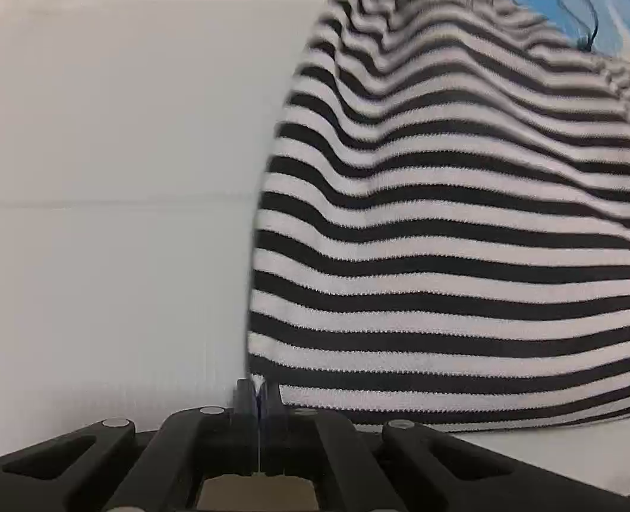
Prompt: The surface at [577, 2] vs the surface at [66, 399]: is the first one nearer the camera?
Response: No.

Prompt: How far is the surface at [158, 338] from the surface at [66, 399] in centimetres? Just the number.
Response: 5.0

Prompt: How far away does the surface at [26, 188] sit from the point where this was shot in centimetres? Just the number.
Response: 18.3

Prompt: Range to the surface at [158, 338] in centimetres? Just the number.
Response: 17.9

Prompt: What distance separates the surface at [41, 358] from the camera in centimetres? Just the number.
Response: 16.2

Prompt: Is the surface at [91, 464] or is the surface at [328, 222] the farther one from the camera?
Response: surface at [328, 222]

